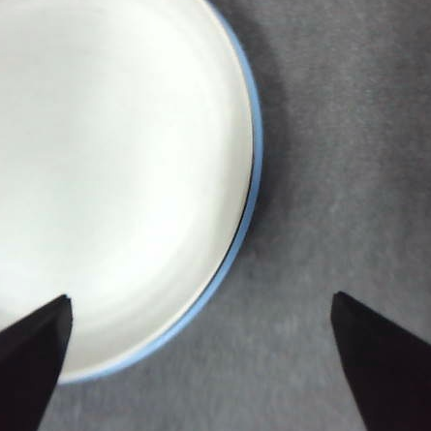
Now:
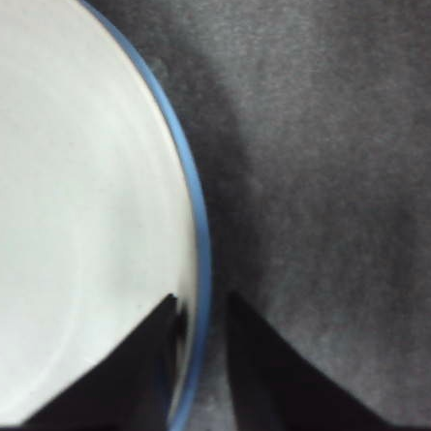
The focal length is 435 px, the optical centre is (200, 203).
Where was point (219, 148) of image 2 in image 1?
[265, 86]
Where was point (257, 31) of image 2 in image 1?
[294, 8]
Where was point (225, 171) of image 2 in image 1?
[269, 101]
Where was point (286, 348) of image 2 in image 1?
on the gripper
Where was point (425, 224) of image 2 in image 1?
[402, 133]
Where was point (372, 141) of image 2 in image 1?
[369, 80]
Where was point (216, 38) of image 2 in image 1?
[266, 12]
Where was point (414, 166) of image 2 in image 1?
[396, 96]
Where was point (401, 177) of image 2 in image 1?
[387, 103]
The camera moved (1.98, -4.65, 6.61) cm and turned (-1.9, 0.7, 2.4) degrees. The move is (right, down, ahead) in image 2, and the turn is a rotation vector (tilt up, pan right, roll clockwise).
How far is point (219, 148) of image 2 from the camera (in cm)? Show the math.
In image 1: (265, 86)
Lens distortion: small
Corrected for the turn = (265, 86) rotated by (1.9, -0.7, -2.4) degrees = (255, 68)
Parallax in y = 68 - 148 = -80 px
Pixels from centre = 68 - 203 = -135 px
Depth = (focal length * move down - pixels from centre * move ahead) / parallax = (435 * (-4.65) - (-135) * 6.61) / (-80) = (-2022.75 - (-892.35)) / (-80) = -1130.4 / (-80) = 14.1 cm
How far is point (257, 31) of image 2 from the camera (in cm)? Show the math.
In image 1: (294, 8)
Lens distortion: small
Corrected for the turn = (294, 8) rotated by (1.9, -0.7, -2.4) degrees = (281, -13)
Parallax in y = -13 - 31 = -44 px
Pixels from centre = -13 - 203 = -216 px
Depth = (focal length * move down - pixels from centre * move ahead) / parallax = (435 * (-4.65) - (-216) * 6.61) / (-44) = (-2022.75 - (-1427.76)) / (-44) = -594.99 / (-44) = 13.5 cm
